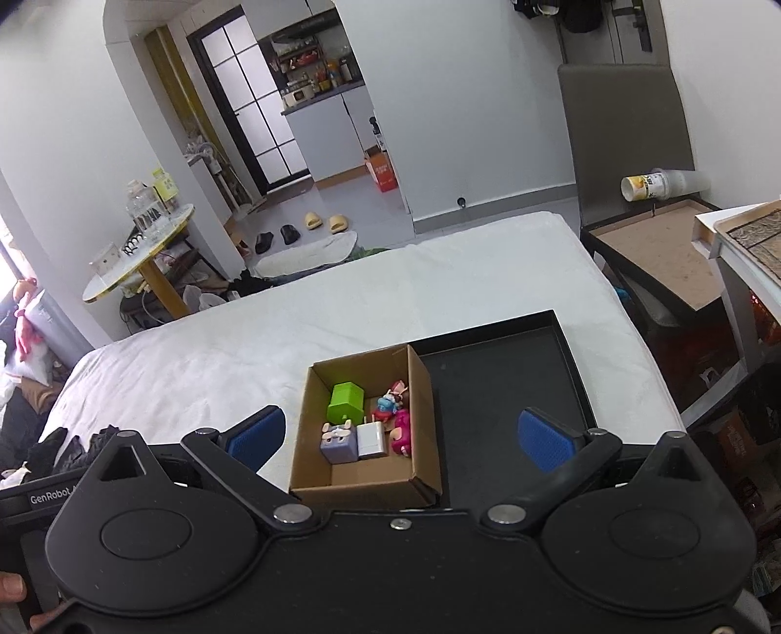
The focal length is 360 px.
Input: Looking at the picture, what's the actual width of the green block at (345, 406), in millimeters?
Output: About 44 mm.
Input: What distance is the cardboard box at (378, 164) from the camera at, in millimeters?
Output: About 2143 mm.
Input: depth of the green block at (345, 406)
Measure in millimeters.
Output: About 470 mm.
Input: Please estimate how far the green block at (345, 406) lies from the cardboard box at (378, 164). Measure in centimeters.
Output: About 201.1 cm.
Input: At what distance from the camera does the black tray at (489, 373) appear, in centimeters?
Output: About 50.2 cm.
